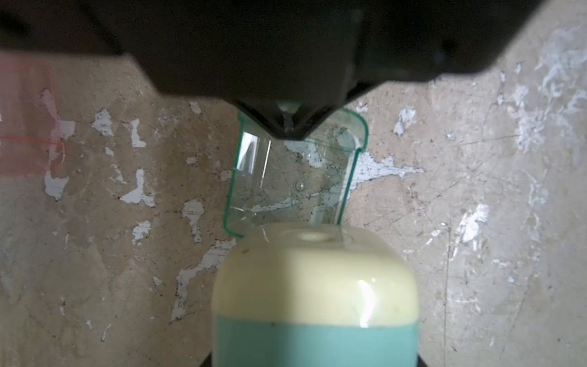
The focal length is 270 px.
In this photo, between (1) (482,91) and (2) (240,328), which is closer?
(2) (240,328)

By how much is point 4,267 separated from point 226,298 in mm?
209

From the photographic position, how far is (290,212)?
0.483ft

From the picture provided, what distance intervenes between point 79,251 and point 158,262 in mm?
53

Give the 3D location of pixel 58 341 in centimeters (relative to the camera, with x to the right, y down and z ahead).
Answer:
(-14.7, 9.3, 17.8)

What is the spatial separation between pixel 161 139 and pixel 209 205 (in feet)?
0.15

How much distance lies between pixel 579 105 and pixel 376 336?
0.14 m

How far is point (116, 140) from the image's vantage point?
6.73 inches

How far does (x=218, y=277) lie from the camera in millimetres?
70

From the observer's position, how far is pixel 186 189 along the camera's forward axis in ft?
0.53

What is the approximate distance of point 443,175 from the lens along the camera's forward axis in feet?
0.43

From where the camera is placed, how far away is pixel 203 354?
15.7 centimetres

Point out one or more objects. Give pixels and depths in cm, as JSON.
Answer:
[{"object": "pencil sharpener", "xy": [315, 341], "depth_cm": 6.0}, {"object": "tray", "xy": [298, 172], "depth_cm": 14.7}]

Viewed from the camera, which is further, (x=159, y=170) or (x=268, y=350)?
(x=159, y=170)

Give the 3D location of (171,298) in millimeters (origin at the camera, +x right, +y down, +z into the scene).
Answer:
(-70, 63, 161)

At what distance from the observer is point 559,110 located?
0.395 ft

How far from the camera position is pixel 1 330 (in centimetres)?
18.7
